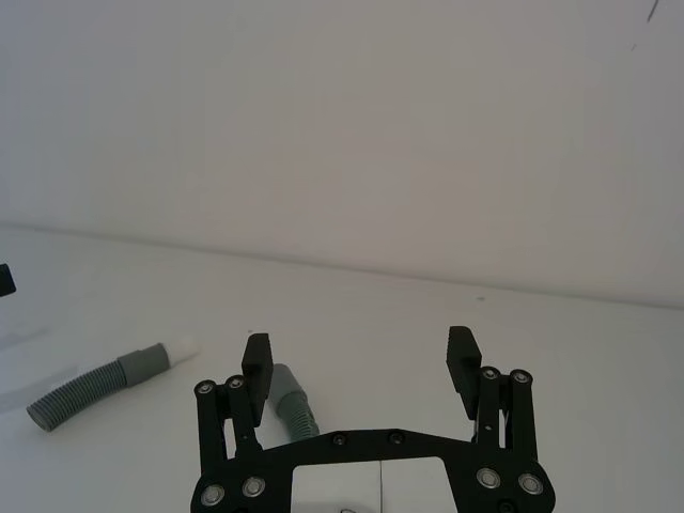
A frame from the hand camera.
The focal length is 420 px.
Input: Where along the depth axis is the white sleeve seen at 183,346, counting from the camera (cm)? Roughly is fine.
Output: 40 centimetres
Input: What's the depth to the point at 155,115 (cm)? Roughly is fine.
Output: 51 centimetres
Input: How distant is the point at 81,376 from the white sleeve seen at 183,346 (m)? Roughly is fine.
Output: 0.09 metres
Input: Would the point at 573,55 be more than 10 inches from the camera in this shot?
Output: Yes
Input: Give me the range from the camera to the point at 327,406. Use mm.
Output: 350 millimetres
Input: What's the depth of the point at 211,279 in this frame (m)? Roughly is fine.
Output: 0.50 metres
